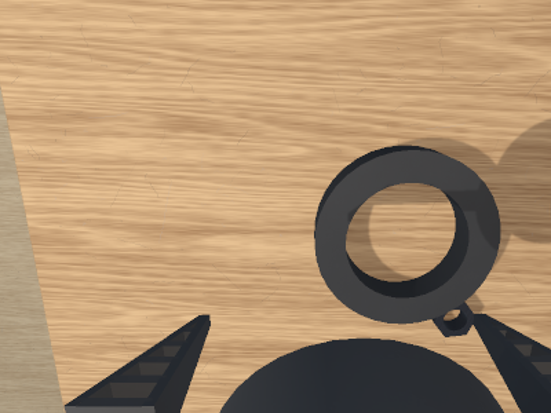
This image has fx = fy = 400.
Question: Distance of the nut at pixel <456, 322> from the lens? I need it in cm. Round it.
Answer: 27

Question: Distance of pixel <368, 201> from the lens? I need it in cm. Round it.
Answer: 26

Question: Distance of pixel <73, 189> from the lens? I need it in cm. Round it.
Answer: 27

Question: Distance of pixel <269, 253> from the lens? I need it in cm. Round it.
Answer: 27

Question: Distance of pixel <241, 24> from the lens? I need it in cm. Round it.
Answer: 24

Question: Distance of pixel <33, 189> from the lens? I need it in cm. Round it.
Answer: 28

